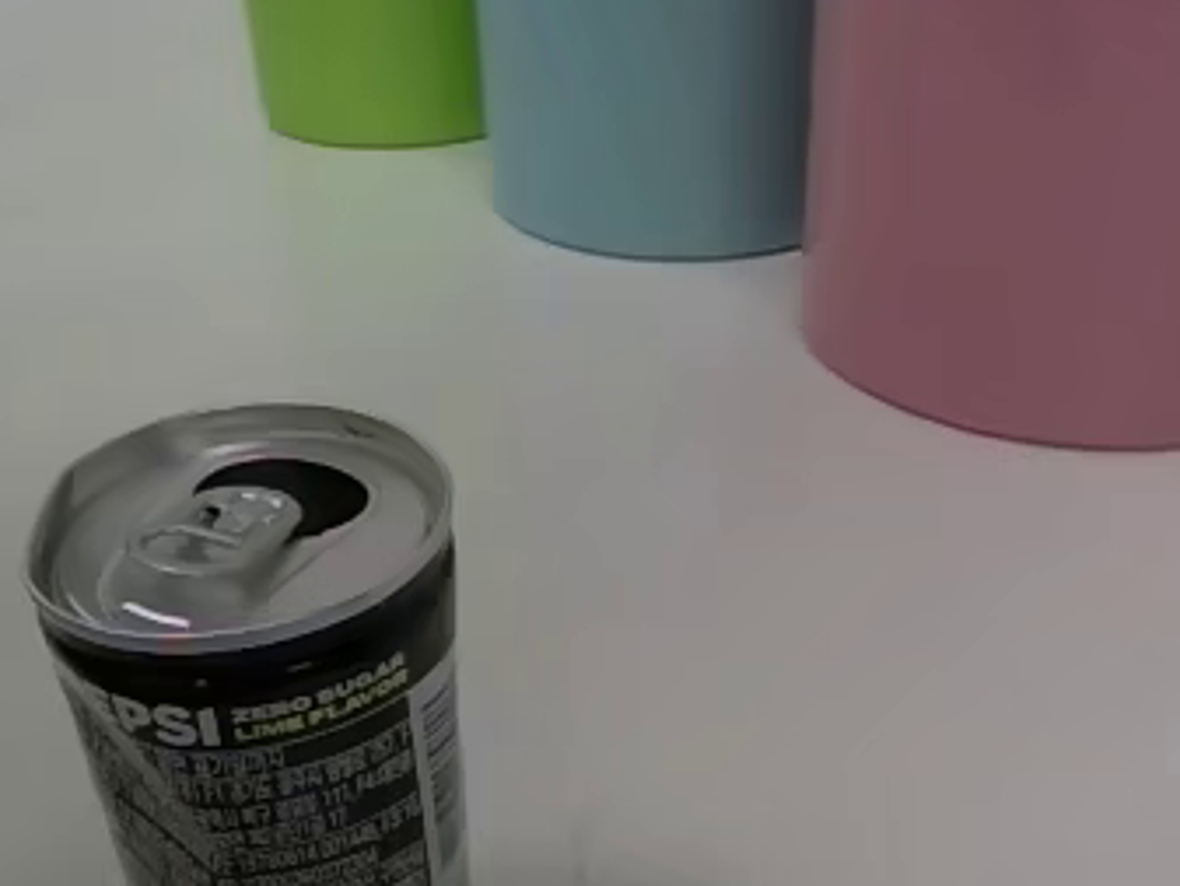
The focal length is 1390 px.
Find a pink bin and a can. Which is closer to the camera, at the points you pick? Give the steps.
Pink bin: at (1048, 124), depth ≈ 31.7 cm
Can: at (260, 670), depth ≈ 15.0 cm
Depths: 15.0 < 31.7
Closer: can
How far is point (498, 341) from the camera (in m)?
0.433
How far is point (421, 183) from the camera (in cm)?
55.3
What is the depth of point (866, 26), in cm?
34.4
